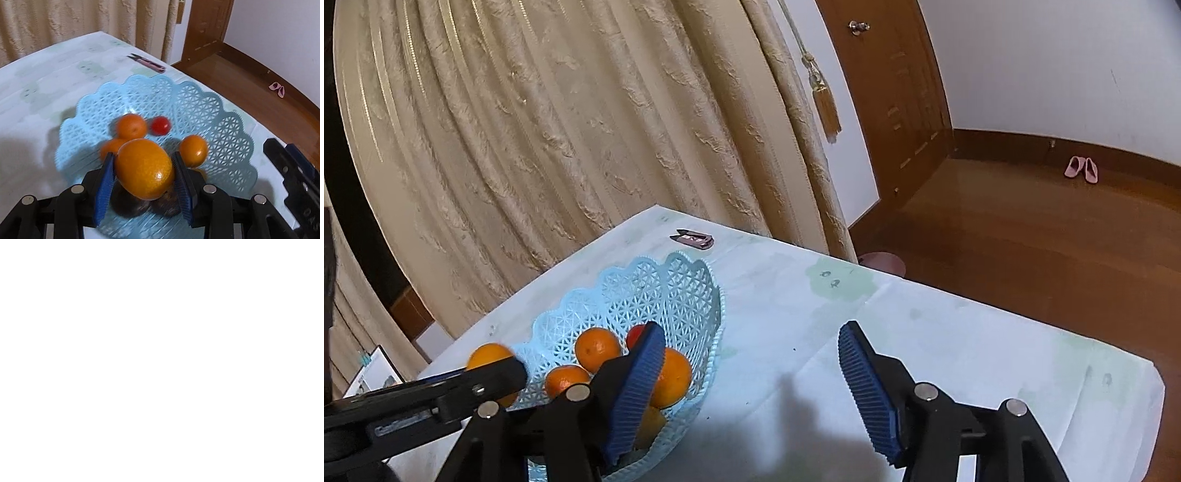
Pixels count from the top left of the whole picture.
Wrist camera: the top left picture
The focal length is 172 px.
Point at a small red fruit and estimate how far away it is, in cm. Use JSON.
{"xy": [161, 125], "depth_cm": 22.2}
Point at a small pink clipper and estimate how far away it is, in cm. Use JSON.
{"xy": [149, 64], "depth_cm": 36.3}
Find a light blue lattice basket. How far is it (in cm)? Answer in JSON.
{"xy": [204, 107], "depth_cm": 23.0}
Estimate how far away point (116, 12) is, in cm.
70.6
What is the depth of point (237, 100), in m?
1.549
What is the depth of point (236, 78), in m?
1.837
